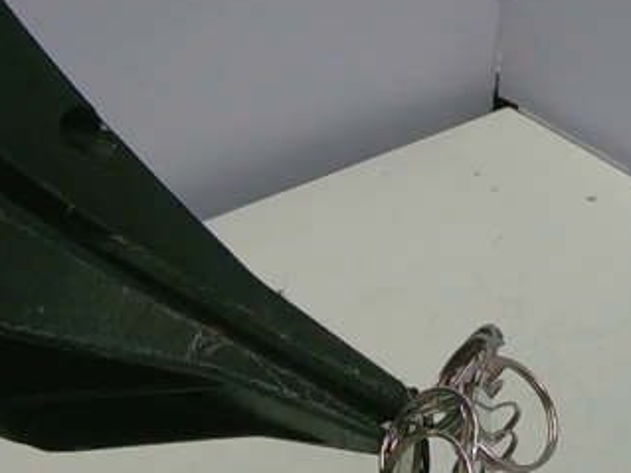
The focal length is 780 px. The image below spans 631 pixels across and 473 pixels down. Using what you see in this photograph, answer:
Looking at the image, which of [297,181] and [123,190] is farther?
[297,181]

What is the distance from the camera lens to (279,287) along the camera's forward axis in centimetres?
57.9

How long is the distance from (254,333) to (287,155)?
60.6 centimetres

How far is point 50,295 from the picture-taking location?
0.402ft

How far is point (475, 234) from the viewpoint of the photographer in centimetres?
59.0

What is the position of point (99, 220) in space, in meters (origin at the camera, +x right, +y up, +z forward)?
(-0.032, 0.002, 0.126)

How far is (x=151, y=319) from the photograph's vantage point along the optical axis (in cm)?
13.2

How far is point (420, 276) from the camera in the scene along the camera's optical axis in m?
0.57

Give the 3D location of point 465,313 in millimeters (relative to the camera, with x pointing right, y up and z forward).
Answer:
(106, -54, 540)

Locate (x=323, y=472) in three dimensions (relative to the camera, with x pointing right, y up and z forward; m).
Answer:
(0.006, -0.142, 0.472)

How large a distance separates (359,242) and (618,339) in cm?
20.6

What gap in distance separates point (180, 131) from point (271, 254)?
144mm

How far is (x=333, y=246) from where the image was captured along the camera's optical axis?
600 mm

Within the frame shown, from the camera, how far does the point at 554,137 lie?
0.66 meters

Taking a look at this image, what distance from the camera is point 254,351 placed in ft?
0.48

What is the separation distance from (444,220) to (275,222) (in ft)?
0.43

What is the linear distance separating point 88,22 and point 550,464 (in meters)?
0.44

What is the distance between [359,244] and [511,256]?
0.381 feet

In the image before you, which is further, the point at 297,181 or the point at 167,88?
the point at 297,181

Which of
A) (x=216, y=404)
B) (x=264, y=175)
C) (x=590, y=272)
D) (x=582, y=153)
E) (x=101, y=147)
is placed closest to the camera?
(x=101, y=147)

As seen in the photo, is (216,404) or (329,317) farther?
(329,317)

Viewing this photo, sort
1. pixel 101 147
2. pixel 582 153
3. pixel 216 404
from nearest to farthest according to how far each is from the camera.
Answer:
pixel 101 147
pixel 216 404
pixel 582 153

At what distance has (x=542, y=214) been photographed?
596 mm
